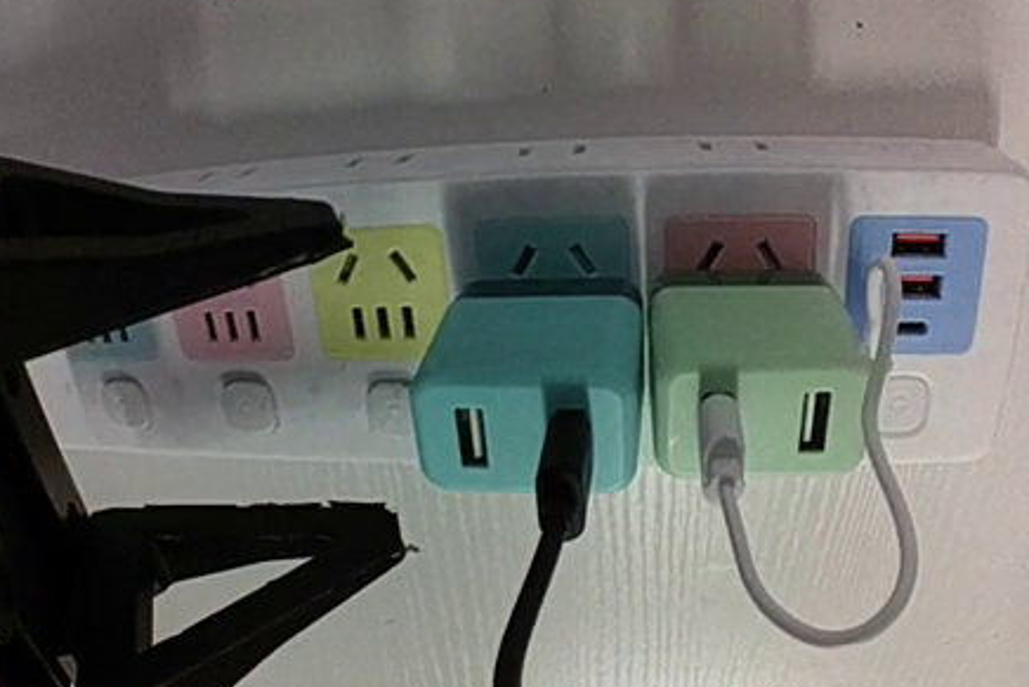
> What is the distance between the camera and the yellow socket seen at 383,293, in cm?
about 19.1 cm
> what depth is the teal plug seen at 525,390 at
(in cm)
about 14.0 cm
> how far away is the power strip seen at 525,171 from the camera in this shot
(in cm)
about 17.4 cm
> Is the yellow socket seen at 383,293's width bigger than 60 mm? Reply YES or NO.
NO
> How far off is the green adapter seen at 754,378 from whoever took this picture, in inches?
about 5.3 in
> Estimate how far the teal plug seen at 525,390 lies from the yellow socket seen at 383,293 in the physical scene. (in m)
about 0.063 m
